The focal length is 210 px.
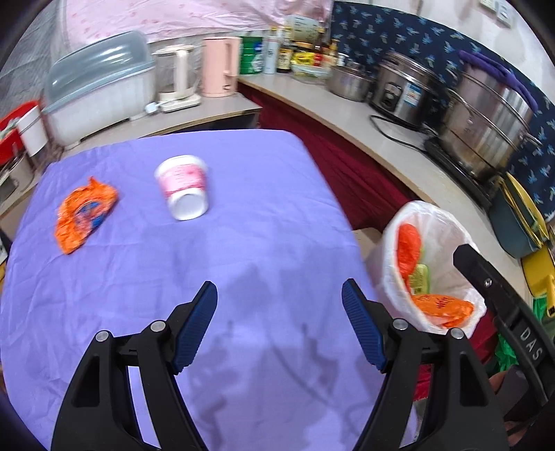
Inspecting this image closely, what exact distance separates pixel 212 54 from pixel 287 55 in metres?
0.39

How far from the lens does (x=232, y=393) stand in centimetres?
16.2

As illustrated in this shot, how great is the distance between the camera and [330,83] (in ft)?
2.26

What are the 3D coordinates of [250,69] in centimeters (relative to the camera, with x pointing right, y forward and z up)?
(-11.8, 72.7, 66.1)

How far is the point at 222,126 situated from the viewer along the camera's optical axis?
0.61m

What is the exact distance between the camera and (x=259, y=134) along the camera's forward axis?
1.515ft

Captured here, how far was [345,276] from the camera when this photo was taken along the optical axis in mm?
273

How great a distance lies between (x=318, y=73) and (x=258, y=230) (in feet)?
2.51

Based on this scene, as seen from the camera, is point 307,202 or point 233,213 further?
point 307,202

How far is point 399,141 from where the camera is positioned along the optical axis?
0.50m

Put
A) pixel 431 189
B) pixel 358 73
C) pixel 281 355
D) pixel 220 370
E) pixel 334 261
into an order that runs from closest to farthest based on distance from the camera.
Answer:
1. pixel 220 370
2. pixel 281 355
3. pixel 334 261
4. pixel 431 189
5. pixel 358 73

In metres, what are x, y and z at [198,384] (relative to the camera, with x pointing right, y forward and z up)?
(-0.081, 0.160, -0.161)

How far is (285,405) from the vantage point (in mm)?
162

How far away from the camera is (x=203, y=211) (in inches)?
11.42

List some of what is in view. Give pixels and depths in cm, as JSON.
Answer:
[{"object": "tipped paper cup", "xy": [183, 187], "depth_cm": 26.0}]

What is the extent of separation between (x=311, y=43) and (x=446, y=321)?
123.4 centimetres

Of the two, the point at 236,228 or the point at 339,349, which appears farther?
the point at 236,228

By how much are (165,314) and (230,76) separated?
777 mm
